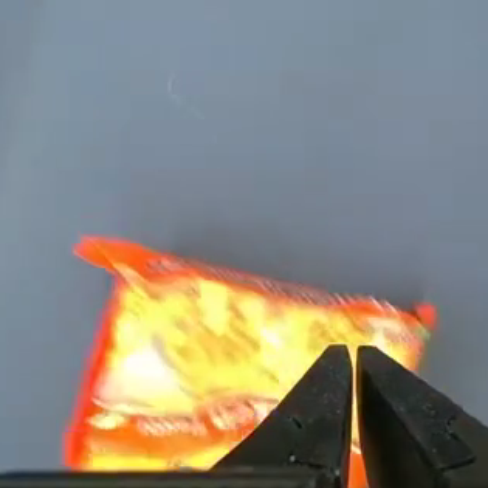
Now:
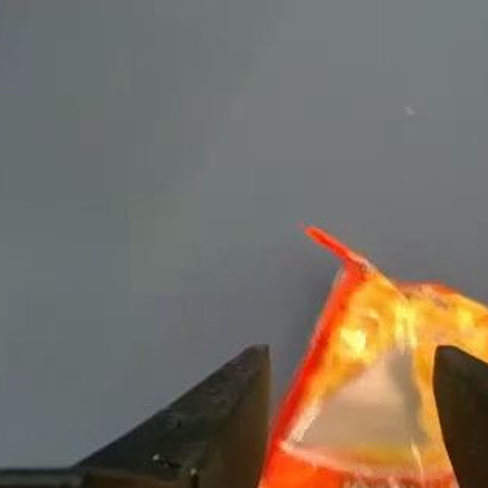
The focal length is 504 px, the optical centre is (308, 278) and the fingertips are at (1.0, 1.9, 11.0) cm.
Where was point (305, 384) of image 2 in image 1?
[102, 361]
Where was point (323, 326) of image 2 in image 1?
[107, 319]
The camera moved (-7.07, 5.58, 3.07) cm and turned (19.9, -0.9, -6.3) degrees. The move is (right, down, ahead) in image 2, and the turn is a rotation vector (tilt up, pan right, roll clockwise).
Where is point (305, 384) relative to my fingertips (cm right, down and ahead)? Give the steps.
Match in image 1: (102, 361)
Lens distortion: small
Without the rotation = (102, 361) rotated by (-19.9, 0.9, 6.3) degrees = (68, 531)
Disparity in x = 68 − 305 = -237 px
Pixels from centre = 68 − 308 = -240 px
Depth = (focal length × move right − pixels from centre × move ahead) ÷ disparity = (504 × (-7.07) − (-240) × 3.07) ÷ (-237) = (-3563.28 − (-736.8)) ÷ (-237) = -2826.48 ÷ (-237) = 11.9 cm
Right of the camera = (x − centre x) × depth ÷ focal length = (305 − 308) × 11.9 ÷ 504 = -0.1 cm
Down from the camera = (y − centre y) × depth ÷ focal length = (384 − 278) × 11.9 ÷ 504 = 2.5 cm
Offset = (right, down, depth) − fingertips = (-0.1, 2.5, 11.9) − (1.0, 1.9, 11.0) = (-1.1, 0.6, 0.9) cm
Between the fingers? maybe
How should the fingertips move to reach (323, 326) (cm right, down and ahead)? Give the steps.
Match in image 1: (107, 319)
Lens distortion: small
Without the rotation = (107, 319) rotated by (-19.9, 0.9, 6.3) degrees = (86, 482)
Disparity in x = 86 − 323 = -237 px
Pixels from centre = 86 − 308 = -222 px
Depth = (focal length × move right − pixels from centre × move ahead) ÷ disparity = (504 × (-7.07) − (-222) × 3.07) ÷ (-237) = (-3563.28 − (-681.54)) ÷ (-237) = -2881.74 ÷ (-237) = 12.2 cm
Right of the camera = (x − centre x) × depth ÷ focal length = (323 − 308) × 12.2 ÷ 504 = 0.4 cm
Down from the camera = (y − centre y) × depth ÷ focal length = (326 − 278) × 12.2 ÷ 504 = 1.2 cm
Offset = (right, down, depth) − fingertips = (0.4, 1.2, 12.2) − (1.0, 1.9, 11.0) = (-0.6, -0.7, 1.2) cm
Between the fingers? maybe
